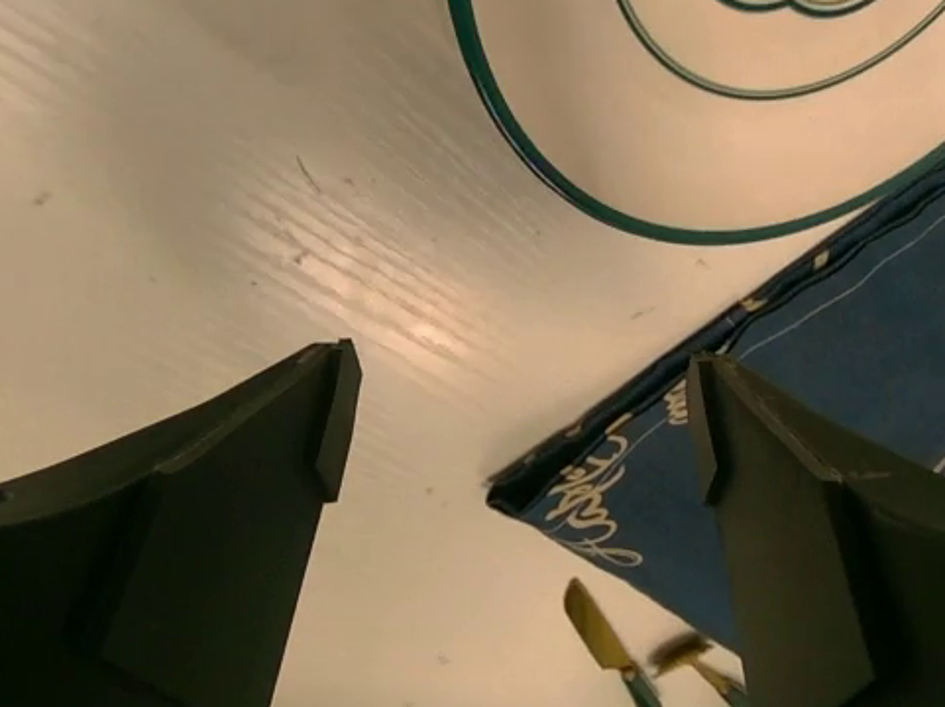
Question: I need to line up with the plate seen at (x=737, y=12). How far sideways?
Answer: Right 2.0 inches

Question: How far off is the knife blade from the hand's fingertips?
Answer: 11.2 inches

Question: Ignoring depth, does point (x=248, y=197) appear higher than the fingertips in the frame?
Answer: Yep

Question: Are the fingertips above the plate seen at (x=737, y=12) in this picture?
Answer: Nope

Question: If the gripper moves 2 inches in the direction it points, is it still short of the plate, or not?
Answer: Yep

